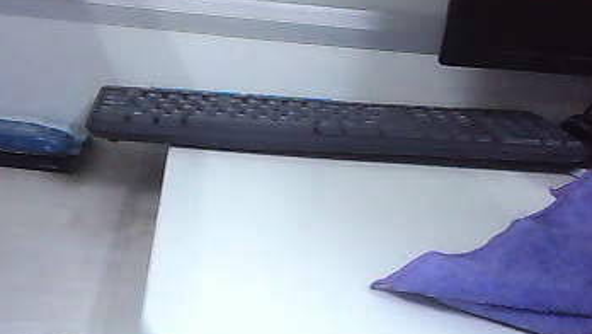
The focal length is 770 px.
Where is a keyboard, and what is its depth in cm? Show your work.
Location: (242, 123)
Edge pixels: (91, 113), (582, 144)
Span in pixels = √((582 − 91)² + (144 − 113)²) = 492 px
True span ≈ 43.7 cm
Depth = focal length × true span / span in pixels = 770 × 43.7 / 492 = 68.4 cm
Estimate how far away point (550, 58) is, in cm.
70.1
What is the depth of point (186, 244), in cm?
48.5
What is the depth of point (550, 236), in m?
0.467
